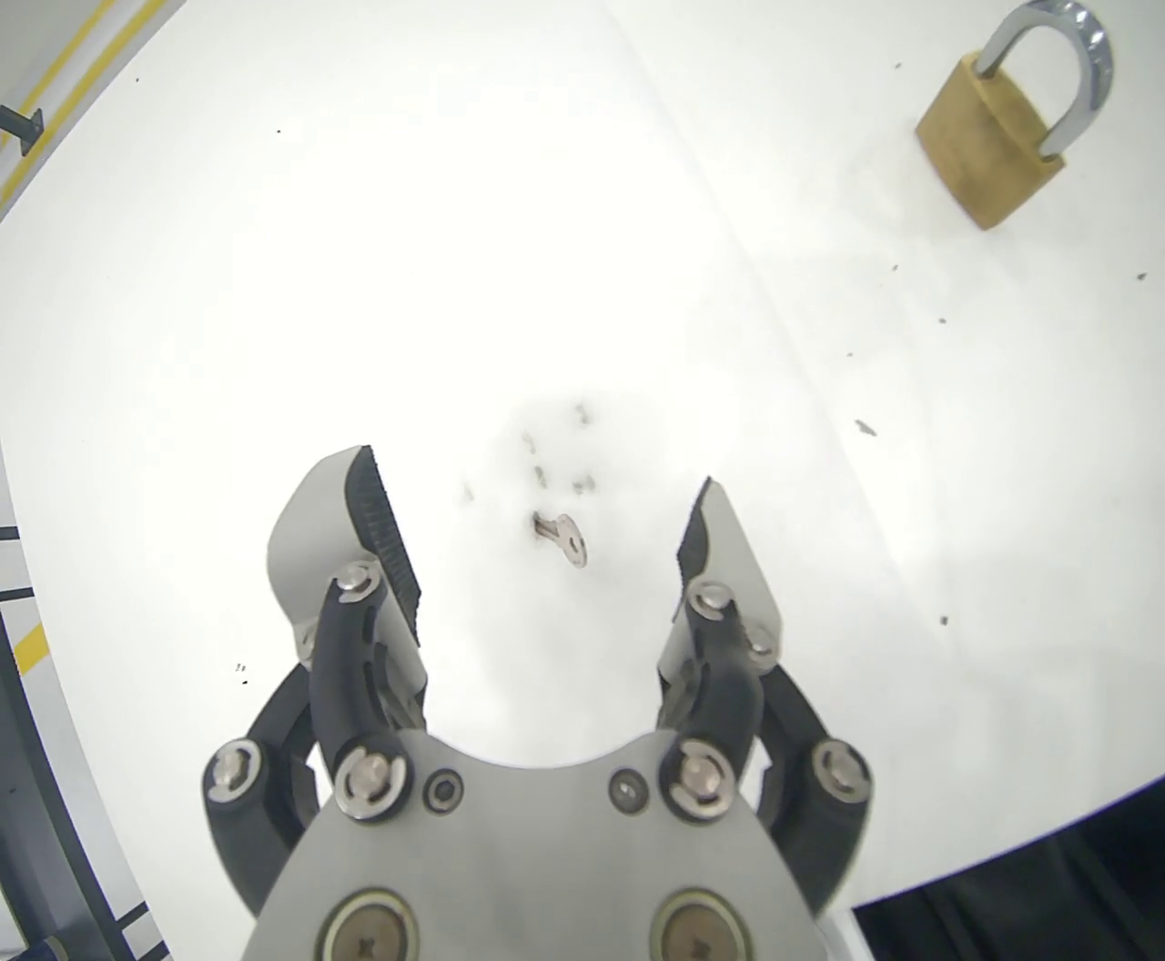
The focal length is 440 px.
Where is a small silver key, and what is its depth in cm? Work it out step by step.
Location: (565, 541)
Opposite edges: (537, 512), (586, 553)
Size in pixels = √((586 − 537)² + (553 − 512)²) = 64 px
True size ≈ 2.5 cm
Distance = focal length × true size ÷ size in pixels = 440 × 2.5 ÷ 64 = 17.2 cm
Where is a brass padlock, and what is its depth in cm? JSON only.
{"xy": [998, 156], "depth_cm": 11.7}
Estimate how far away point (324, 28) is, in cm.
20.9
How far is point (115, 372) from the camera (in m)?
0.244
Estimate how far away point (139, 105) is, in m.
0.248
